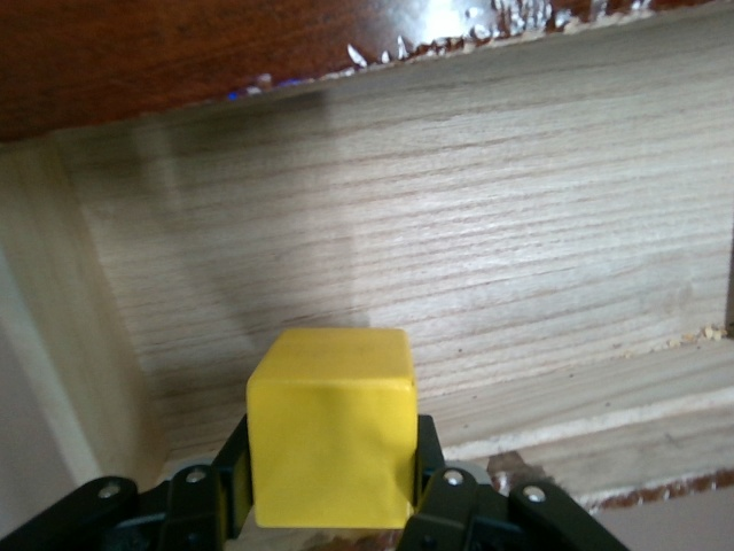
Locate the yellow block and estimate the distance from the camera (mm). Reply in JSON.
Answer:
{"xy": [334, 435], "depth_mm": 128}

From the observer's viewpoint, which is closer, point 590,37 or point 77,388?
point 77,388

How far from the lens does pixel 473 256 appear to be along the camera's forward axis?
0.204 meters

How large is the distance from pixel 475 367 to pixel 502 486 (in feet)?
0.194

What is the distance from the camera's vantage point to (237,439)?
137 millimetres

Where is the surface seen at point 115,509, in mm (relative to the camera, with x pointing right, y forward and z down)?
(-59, 101, 53)

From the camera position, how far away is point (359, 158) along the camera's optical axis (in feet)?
0.613

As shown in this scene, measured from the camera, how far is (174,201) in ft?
0.604

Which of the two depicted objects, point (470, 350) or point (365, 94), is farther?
point (470, 350)

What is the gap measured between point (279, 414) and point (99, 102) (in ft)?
0.300

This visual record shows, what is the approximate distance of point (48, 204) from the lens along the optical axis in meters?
0.161

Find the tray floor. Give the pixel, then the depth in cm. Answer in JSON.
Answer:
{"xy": [492, 264], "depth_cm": 20.6}

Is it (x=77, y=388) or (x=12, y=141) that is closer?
(x=12, y=141)

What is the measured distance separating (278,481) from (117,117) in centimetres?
10.6

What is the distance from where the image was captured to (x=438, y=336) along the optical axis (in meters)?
0.213

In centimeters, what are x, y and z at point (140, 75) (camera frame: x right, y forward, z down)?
(-5.2, 10.0, -4.6)

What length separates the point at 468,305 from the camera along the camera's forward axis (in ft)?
0.691

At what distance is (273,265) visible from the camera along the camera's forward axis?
196mm

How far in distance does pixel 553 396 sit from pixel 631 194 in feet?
0.331
